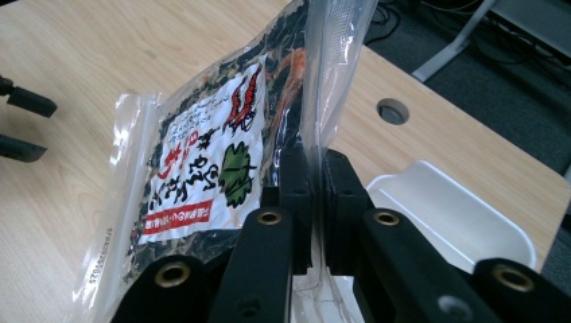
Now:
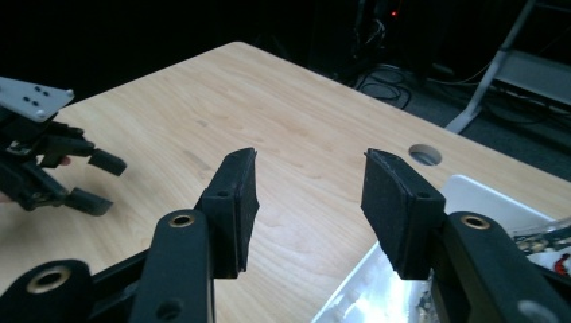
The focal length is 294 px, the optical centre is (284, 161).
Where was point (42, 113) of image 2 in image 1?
out of view
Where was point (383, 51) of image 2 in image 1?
out of view
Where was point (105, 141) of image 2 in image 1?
[30, 70]
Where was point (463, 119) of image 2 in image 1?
[448, 53]
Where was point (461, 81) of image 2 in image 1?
[455, 8]
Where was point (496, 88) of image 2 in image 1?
[489, 19]
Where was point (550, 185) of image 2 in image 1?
[505, 153]
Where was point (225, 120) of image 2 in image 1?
[178, 52]
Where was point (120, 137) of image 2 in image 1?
[49, 66]
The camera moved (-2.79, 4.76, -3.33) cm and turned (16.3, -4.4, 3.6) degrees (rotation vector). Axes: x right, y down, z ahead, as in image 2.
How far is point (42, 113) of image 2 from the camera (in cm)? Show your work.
In image 1: out of view, so can't triangulate
Estimated depth ≈ 26.3 cm
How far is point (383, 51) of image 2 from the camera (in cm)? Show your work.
In image 1: out of view, so can't triangulate
Estimated depth ≈ 192.6 cm
